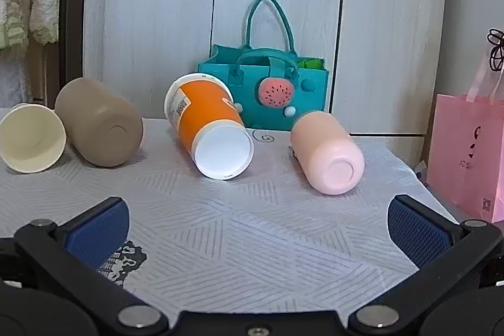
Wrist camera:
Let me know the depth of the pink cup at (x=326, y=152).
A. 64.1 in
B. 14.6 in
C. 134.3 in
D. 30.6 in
B.
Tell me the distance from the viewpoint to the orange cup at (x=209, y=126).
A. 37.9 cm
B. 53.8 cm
A.
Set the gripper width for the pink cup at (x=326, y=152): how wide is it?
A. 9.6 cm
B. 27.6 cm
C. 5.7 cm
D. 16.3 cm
C.
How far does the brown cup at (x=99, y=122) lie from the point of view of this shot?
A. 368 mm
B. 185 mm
A.
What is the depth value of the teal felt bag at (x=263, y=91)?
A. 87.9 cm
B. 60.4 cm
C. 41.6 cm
A.
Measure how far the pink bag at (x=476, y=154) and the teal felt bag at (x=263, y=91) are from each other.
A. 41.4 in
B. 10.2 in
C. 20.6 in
C.
